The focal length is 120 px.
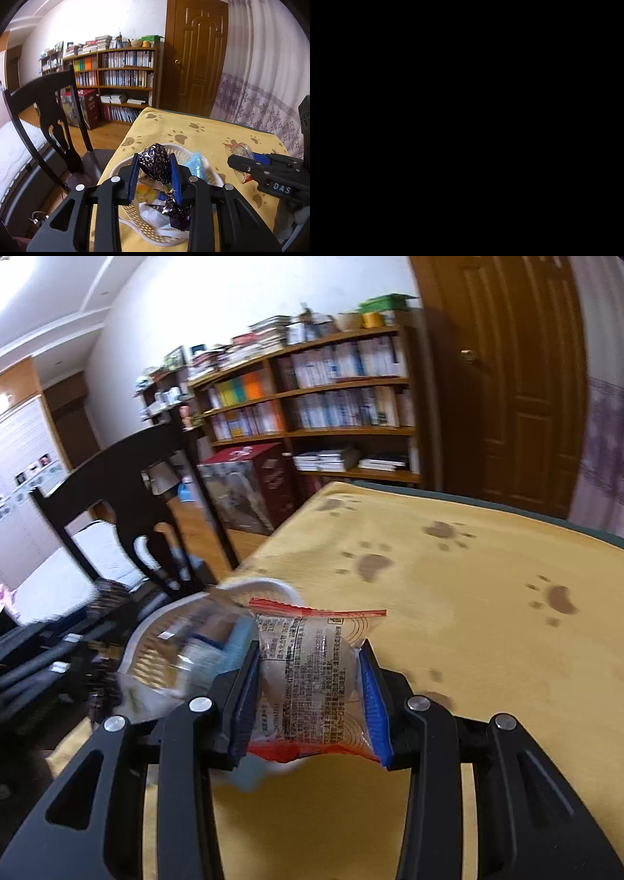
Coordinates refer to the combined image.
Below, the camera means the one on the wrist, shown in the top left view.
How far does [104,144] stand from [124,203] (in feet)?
4.862

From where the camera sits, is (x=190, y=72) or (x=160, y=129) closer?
(x=160, y=129)

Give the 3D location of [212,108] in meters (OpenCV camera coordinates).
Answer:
(0.864, -0.277, 1.612)

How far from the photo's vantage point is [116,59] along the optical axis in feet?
4.444

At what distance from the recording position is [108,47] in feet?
4.067

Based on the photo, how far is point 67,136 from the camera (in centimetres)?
50.1

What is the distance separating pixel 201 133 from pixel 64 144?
2.084 feet

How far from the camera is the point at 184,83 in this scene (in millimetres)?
1542

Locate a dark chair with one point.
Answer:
[48, 120]

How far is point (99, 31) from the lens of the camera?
1245mm

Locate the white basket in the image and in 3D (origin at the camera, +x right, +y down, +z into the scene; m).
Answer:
(212,175), at (0.108, 0.089, 0.188)

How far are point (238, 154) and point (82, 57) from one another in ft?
6.885

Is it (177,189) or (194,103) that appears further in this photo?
(194,103)

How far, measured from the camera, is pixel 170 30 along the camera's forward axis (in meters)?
1.170

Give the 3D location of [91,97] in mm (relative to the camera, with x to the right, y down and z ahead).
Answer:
(-869, -416, 1475)

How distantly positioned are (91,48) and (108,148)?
55.12 inches

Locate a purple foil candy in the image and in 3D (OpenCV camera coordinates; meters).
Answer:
(156,165), at (0.003, 0.035, 0.107)

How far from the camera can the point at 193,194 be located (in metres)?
0.064

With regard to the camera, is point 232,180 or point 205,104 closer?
point 232,180

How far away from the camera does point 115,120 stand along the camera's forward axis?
5.931 feet
